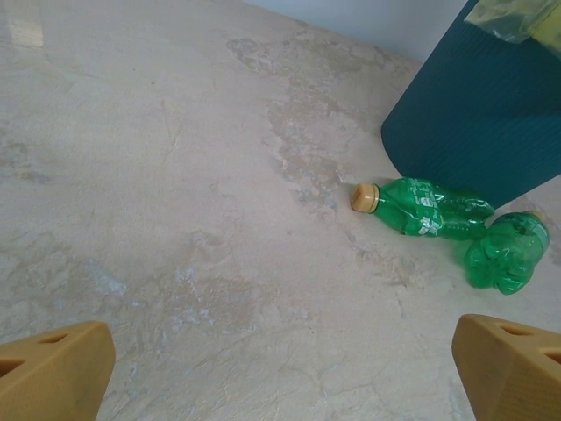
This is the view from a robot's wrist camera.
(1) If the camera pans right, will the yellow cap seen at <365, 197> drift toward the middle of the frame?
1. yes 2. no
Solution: 1
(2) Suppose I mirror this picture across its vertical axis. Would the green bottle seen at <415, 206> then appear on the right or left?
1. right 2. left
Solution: 2
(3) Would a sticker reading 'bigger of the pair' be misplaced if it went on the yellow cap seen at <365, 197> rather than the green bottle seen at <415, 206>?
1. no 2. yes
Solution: 2
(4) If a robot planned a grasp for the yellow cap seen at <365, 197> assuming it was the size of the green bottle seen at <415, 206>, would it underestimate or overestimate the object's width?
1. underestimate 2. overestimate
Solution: 2
